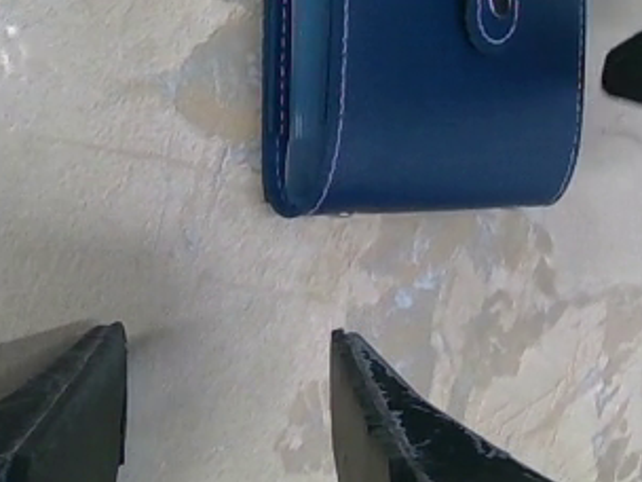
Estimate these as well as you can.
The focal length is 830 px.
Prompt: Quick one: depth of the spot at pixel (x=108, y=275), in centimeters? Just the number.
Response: 14.9

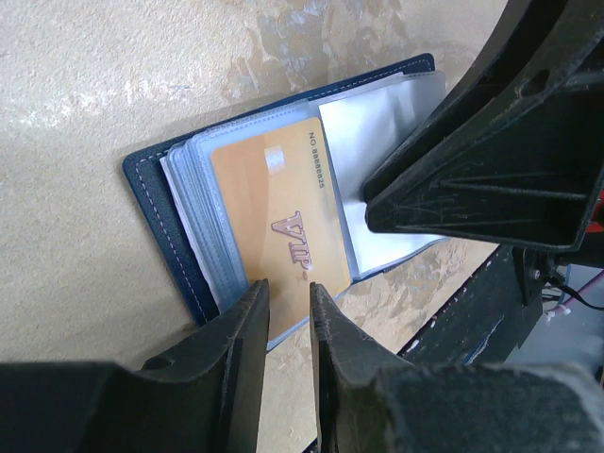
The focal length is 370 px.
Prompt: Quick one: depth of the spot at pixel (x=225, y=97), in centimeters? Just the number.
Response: 14.5

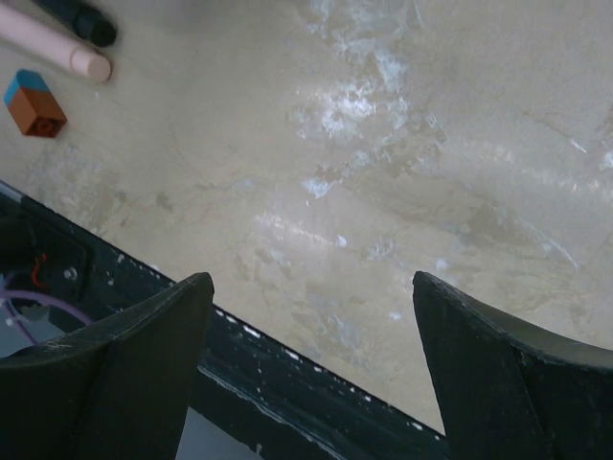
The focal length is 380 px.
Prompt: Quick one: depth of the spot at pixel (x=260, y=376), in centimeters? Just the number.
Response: 34.3

